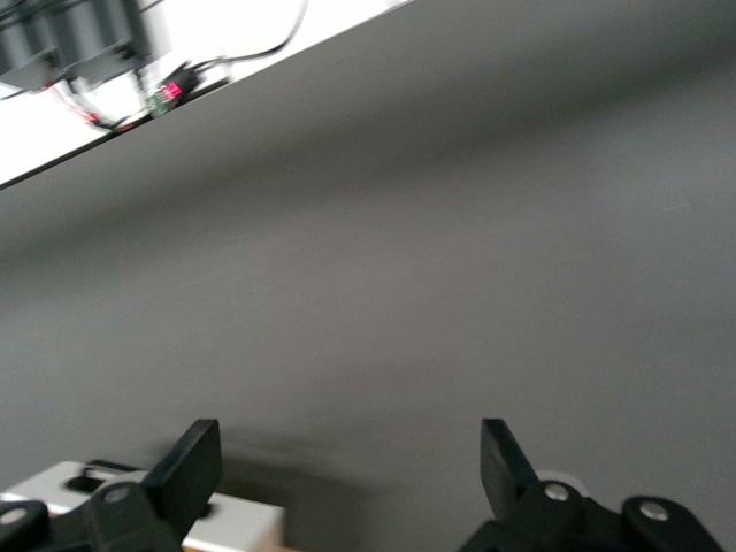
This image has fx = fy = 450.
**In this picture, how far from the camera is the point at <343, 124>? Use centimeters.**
55.4 cm

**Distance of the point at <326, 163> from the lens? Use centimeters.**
56.6 cm

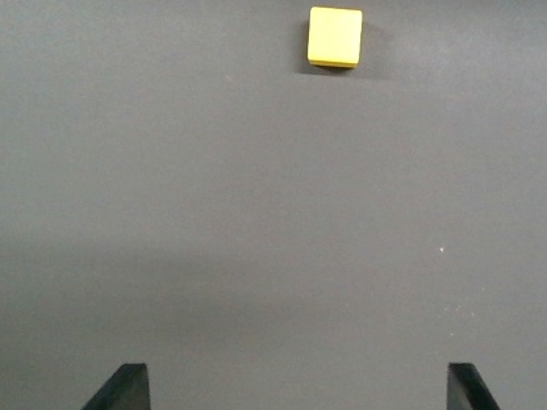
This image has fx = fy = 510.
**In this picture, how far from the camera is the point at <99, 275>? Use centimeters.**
61.0 cm

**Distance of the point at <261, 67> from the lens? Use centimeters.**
54.7 cm

